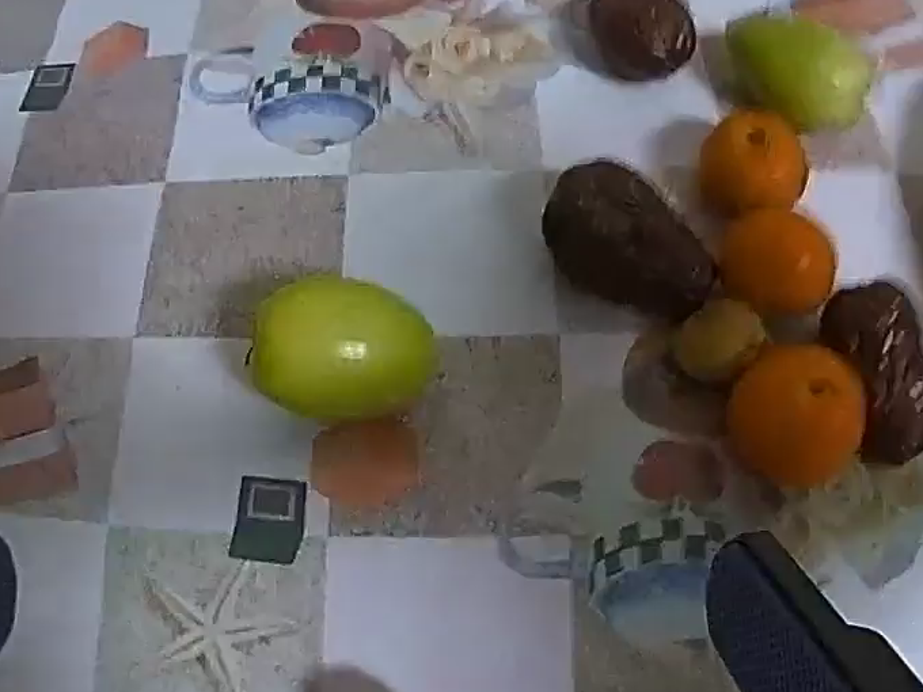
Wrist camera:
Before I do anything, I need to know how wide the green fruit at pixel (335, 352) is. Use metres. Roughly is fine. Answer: 0.05 metres
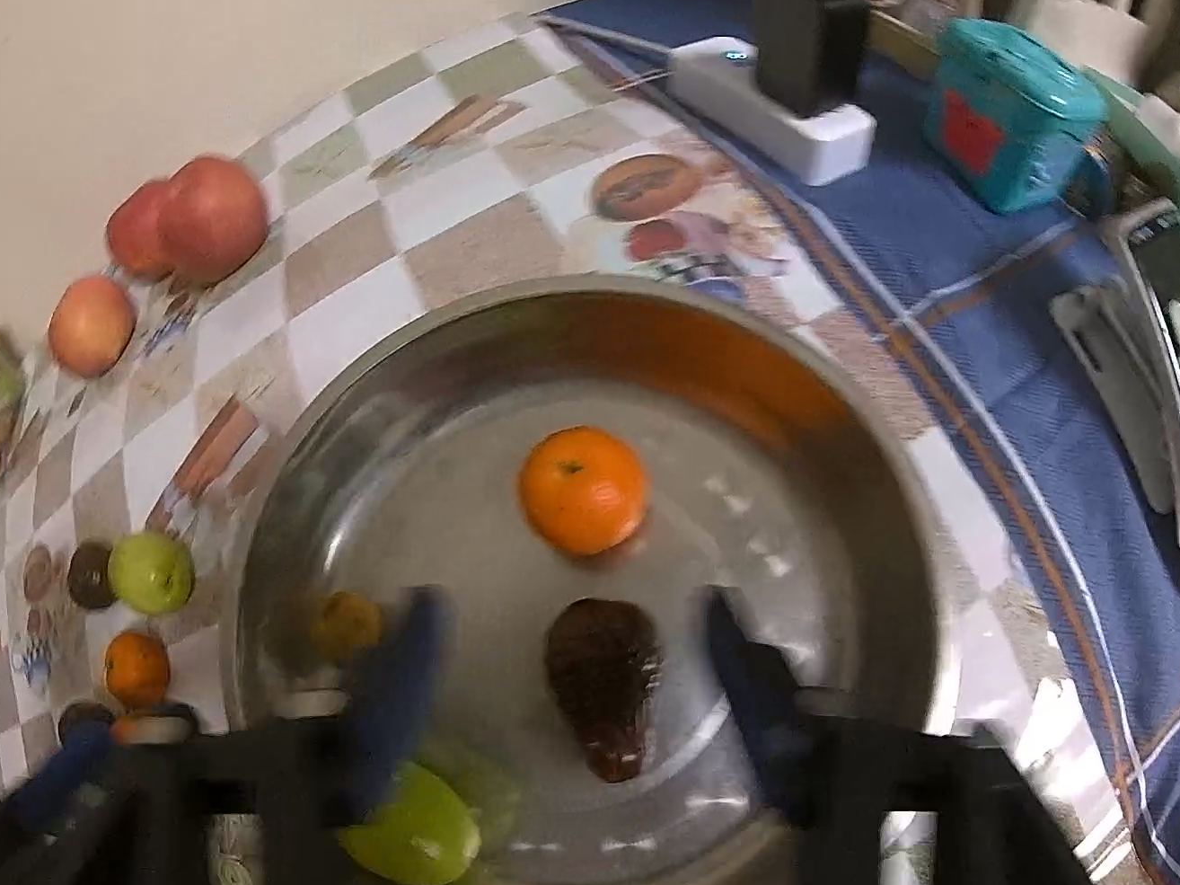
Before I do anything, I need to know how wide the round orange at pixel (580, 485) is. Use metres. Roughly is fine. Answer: 0.04 metres
